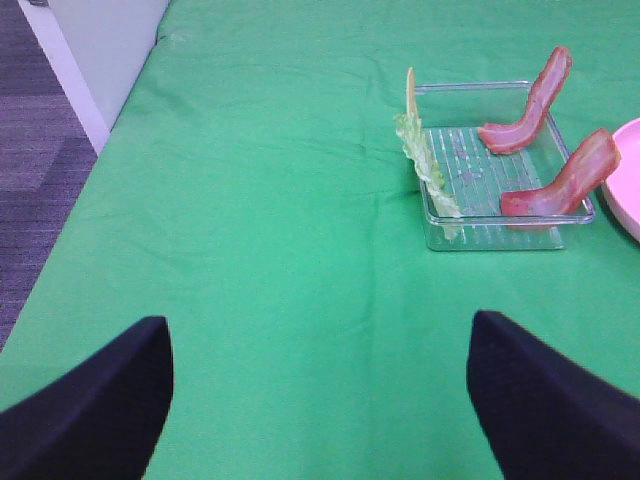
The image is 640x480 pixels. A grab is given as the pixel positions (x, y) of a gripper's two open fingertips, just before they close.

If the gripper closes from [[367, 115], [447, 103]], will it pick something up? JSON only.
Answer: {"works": false, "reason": "off_balance"}

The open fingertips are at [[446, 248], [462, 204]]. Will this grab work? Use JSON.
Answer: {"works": true}

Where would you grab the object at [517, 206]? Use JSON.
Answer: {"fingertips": [[460, 250], [483, 210]]}

